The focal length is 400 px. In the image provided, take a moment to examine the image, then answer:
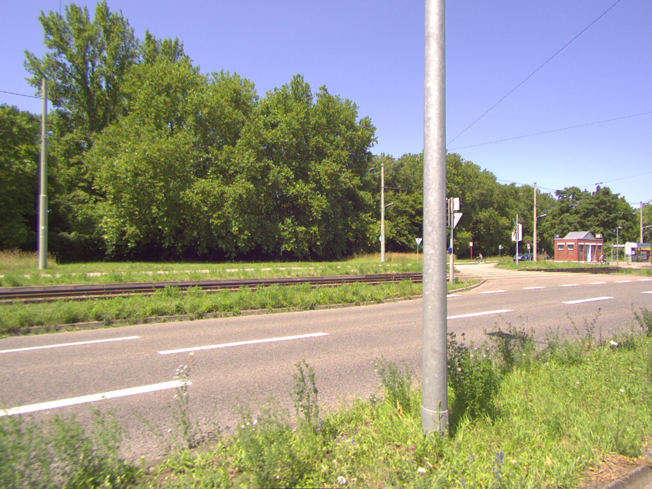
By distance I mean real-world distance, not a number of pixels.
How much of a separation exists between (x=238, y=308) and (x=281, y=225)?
32.5 metres

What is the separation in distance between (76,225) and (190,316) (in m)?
35.7

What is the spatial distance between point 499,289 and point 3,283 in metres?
18.3

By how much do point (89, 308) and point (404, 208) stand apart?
6839cm

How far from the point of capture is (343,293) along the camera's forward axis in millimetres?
12596

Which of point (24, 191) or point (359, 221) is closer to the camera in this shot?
point (24, 191)

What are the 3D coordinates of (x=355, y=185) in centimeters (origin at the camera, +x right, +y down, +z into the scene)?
(424, -828, 5921)

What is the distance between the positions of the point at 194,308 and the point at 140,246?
3809 cm

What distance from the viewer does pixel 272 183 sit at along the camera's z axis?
44.7 m

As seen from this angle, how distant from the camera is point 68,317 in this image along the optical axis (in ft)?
27.4

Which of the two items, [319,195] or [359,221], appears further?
[359,221]

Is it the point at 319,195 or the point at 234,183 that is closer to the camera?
the point at 234,183

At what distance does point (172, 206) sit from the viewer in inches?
1389

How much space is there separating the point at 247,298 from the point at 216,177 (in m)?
31.4

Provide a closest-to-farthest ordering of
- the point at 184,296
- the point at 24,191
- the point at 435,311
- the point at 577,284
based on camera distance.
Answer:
the point at 435,311 → the point at 184,296 → the point at 577,284 → the point at 24,191

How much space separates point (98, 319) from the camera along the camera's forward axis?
28.0ft

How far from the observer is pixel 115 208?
38.2 meters

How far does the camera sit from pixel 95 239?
135ft

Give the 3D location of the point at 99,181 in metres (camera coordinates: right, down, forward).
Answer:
(-20.40, -5.44, 35.06)

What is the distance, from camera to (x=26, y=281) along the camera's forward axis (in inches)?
569

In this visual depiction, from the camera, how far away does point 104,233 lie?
116 ft

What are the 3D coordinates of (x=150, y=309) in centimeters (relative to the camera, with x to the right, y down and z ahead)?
(-416, 148, 929)

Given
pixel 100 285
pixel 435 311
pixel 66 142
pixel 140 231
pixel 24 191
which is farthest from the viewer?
pixel 66 142
